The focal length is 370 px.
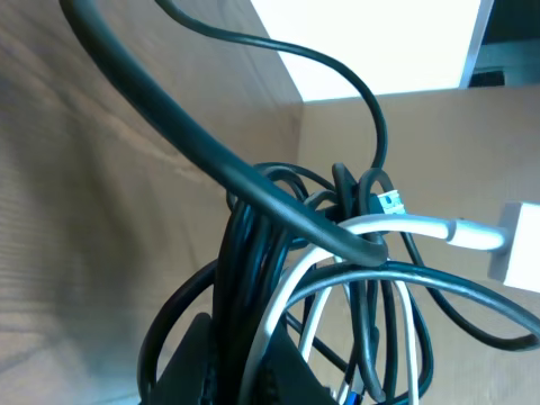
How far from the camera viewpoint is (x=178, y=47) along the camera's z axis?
16.85 inches

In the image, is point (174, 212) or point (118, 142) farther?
point (174, 212)

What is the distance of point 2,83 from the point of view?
236mm

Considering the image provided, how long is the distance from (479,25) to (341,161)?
0.366 metres

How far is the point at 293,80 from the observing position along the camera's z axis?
86.2cm

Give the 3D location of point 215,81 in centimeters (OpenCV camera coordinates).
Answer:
(-7.9, -17.3, 51.8)

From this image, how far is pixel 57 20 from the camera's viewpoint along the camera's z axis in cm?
27.4

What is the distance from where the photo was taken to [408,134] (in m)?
0.855

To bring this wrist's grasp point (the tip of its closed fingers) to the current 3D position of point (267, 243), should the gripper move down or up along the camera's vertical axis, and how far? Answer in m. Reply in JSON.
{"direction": "up", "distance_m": 0.024}

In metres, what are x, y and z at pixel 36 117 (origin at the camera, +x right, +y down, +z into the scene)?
(-0.177, -0.065, 0.261)

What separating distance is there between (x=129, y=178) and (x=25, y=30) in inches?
6.07

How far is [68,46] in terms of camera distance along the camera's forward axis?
0.284 m

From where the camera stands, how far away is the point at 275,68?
749mm

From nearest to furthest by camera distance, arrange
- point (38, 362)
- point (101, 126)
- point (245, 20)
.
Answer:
point (38, 362) < point (101, 126) < point (245, 20)

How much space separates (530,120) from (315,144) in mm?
439

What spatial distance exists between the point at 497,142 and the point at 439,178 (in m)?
0.133

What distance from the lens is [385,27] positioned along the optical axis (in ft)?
2.203

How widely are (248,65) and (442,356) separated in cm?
64.7

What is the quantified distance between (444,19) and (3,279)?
0.728 metres

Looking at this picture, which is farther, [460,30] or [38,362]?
[460,30]

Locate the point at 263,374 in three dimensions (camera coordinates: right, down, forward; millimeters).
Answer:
(-1, 33, 70)

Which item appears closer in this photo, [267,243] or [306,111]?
[267,243]

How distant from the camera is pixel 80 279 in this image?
12.07 inches

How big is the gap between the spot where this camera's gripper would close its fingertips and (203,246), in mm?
421

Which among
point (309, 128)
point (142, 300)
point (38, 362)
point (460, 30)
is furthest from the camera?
point (309, 128)

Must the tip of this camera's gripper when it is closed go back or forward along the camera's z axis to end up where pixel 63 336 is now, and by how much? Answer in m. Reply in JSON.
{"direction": "forward", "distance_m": 0.198}

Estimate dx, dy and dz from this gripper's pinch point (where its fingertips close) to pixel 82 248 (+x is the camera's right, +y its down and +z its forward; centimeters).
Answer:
(-15.6, 0.6, 21.3)
